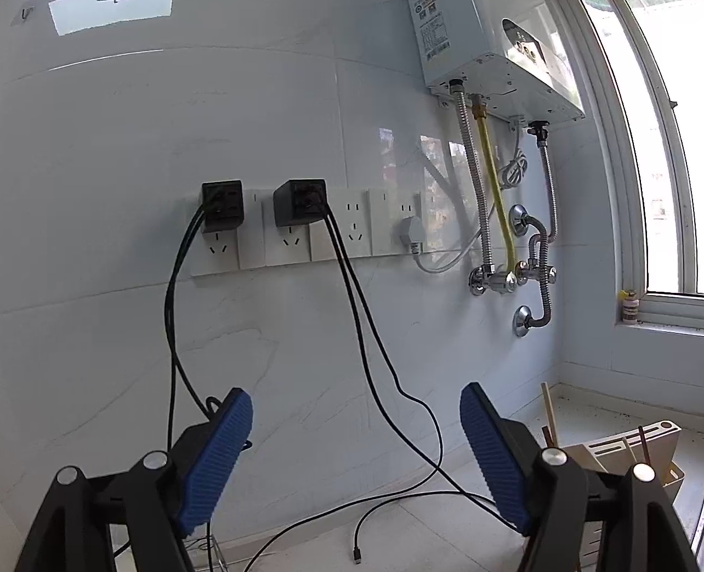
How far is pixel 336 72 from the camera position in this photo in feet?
1.353

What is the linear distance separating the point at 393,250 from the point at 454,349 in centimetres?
20.5

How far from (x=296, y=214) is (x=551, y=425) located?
362 millimetres

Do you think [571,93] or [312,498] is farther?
[571,93]

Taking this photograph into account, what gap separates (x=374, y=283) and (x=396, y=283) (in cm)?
3.6

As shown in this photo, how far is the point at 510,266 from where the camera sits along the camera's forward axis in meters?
0.559

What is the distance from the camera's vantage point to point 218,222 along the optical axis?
0.942 ft

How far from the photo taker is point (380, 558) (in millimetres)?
351

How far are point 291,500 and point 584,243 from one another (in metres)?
0.815

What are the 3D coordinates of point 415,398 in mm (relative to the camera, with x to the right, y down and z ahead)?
(99, 175, 499)

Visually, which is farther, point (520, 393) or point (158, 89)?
point (520, 393)

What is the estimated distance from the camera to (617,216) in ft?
2.014

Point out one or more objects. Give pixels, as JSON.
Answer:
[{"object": "holder", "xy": [632, 455]}]

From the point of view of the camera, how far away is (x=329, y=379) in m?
0.427

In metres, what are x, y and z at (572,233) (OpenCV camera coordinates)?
(0.542, -0.139, 0.700)

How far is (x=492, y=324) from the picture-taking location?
58.5cm

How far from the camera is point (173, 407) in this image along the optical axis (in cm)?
32.9

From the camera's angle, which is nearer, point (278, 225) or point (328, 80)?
point (278, 225)
